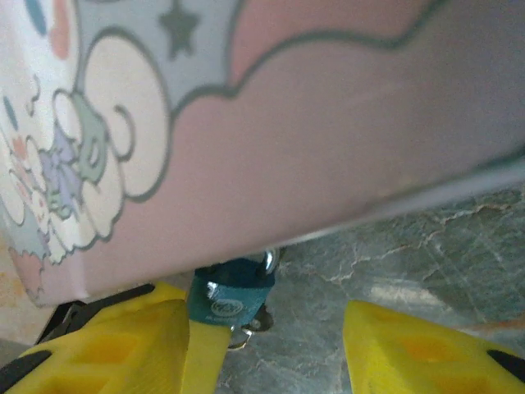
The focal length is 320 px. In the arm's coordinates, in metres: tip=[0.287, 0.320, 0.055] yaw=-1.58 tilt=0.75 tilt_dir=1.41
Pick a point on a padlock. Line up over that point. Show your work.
Padlock: pixel (230, 295)
Spot straight below the gripper: (332, 265)
Gap right in the picture ≈ -0.015 m
Gap up in the picture ≈ 0.000 m
Picture right, in the arm's axes = (cos(yaw), sin(yaw)) = (cos(-1.58), sin(-1.58)) = (-0.009, -1.000)
Picture up, in the arm's axes = (-sin(yaw), cos(yaw)) = (1.000, -0.009)
Move = gap right * picture right + gap up * picture up = -0.015 * (-0.009, -1.000) + 0.000 * (1.000, -0.009) = (0.000, 0.015) m
Goal = tip + move = (0.287, 0.320) + (0.000, 0.015) = (0.287, 0.335) m
Distance to move = sqrt(0.000^2 + 0.015^2) = 0.015 m
Lined up before the move (within 0.02 m)? 0.015 < 0.02, so yes
